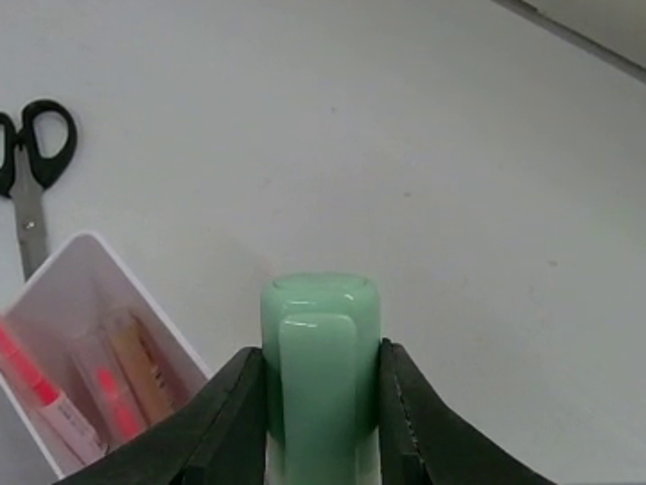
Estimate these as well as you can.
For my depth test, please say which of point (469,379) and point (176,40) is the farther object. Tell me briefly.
Point (176,40) is more distant.
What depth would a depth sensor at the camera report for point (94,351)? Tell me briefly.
About 25.0 centimetres from the camera.
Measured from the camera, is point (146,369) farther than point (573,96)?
nope
